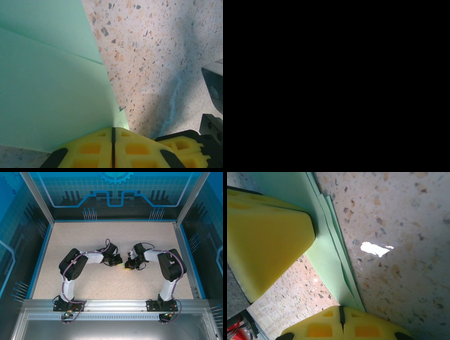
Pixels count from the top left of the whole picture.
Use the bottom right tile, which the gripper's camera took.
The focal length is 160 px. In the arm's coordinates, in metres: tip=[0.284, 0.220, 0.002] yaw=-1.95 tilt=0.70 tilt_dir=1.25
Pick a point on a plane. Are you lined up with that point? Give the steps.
Plane: pixel (329, 249)
Spot straight below the gripper: (346, 313)
Error right in the image ≈ -0.010 m
Error up in the image ≈ 0.039 m
Image right, in the arm's axes = (cos(yaw), sin(yaw)) = (cos(-1.95), sin(-1.95)) = (-0.370, -0.929)
Image up, in the arm's axes = (-sin(yaw), cos(yaw)) = (0.929, -0.370)
Move = error right · image right + error up · image up = -0.010 · (-0.370, -0.929) + 0.039 · (0.929, -0.370) = (0.040, -0.005) m
Goal = tip + move = (0.284, 0.220) + (0.040, -0.005) = (0.324, 0.215) m
Distance to move = √(0.040² + (-0.005)²) = 0.040 m
Lined up (within 0.02 m)? 0.040 ≥ 0.02, so no
